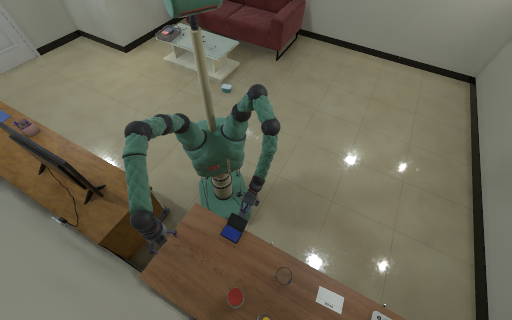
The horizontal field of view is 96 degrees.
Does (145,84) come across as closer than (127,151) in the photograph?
No

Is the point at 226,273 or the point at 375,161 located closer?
the point at 226,273

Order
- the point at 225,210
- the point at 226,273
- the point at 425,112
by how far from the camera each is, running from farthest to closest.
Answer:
1. the point at 425,112
2. the point at 225,210
3. the point at 226,273

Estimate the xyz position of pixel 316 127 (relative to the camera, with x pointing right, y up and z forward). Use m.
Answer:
(0.775, 0.416, 2.939)

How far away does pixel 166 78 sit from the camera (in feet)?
11.256

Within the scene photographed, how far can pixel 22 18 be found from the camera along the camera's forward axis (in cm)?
331.8

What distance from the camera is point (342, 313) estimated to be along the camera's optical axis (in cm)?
111.0

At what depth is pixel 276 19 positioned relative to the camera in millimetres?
3314

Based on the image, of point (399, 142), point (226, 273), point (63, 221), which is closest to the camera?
point (226, 273)

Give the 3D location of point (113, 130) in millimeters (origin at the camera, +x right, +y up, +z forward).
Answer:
(-1739, 360, 2799)

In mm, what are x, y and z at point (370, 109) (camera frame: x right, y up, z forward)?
(1584, 699, 3174)

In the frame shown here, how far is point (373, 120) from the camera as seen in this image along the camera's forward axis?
3.048m

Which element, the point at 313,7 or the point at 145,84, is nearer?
the point at 145,84

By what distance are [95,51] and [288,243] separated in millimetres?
4255

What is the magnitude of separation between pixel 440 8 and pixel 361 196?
2971mm

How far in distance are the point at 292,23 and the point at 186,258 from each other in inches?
146.48

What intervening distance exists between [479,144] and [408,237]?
1624 mm

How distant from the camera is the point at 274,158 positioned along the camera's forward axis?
263.1cm

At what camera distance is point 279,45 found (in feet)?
11.691

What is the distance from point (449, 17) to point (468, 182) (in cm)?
235.1

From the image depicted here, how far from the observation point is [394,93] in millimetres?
3397

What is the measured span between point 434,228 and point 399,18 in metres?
3.092

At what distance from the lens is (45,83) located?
327.4 centimetres
